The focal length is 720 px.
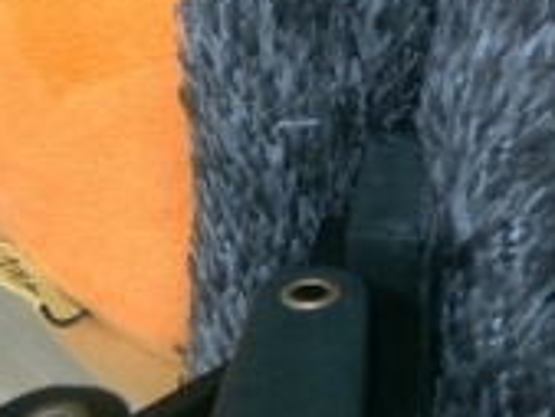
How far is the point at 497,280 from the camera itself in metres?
0.079

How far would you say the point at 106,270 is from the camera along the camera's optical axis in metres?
0.143

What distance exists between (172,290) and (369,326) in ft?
0.219

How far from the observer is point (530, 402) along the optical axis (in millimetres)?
78

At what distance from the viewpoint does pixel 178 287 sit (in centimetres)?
13.0

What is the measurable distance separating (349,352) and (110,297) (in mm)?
84

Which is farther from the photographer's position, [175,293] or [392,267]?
[175,293]

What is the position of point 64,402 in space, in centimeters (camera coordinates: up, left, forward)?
(-1.6, 1.7, 6.7)

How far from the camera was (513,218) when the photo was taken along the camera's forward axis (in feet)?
0.261

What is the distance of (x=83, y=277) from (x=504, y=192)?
0.094m

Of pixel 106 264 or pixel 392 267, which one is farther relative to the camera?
pixel 106 264

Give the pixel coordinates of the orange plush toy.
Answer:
(44, 87)

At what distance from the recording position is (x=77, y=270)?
0.492 ft

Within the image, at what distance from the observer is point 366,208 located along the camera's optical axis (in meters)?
0.080

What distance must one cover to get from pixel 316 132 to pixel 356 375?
40 millimetres

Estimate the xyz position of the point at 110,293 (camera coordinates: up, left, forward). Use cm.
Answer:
(-1.5, 2.9, 14.0)

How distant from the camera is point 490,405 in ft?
0.258

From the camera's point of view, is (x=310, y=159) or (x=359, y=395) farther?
(x=310, y=159)
